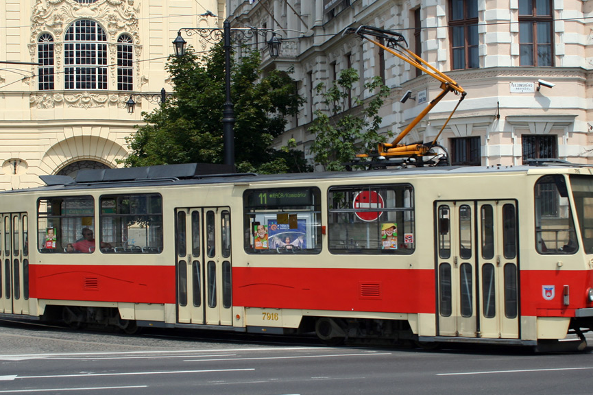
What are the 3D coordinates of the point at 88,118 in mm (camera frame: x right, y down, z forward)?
(-11758, -4467, 47735)

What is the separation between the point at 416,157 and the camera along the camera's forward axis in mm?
13608

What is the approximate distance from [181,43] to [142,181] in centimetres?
795

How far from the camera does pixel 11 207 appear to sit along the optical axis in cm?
1660

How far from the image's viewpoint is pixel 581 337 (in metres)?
12.0

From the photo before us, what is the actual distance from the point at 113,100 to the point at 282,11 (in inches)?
580

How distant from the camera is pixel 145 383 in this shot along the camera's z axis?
32.8ft

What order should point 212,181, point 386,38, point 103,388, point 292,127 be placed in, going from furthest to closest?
1. point 292,127
2. point 386,38
3. point 212,181
4. point 103,388

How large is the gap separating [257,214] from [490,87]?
1082 centimetres

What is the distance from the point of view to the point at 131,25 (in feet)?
159

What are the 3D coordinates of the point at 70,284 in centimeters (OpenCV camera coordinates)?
(-422, 162, 1574)

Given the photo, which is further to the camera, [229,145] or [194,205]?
[229,145]

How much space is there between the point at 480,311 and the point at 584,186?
2292 mm

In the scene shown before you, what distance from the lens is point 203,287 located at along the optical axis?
1415 centimetres

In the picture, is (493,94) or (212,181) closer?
(212,181)

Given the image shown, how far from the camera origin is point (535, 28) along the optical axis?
895 inches

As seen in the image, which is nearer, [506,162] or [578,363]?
[578,363]

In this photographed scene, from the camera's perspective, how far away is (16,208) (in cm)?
1649

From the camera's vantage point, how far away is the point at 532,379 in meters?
9.64

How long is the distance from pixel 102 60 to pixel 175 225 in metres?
35.5

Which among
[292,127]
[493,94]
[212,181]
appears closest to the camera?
[212,181]

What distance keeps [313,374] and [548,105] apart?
14387 mm

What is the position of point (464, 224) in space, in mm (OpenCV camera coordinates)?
(2390, 385, 11951)
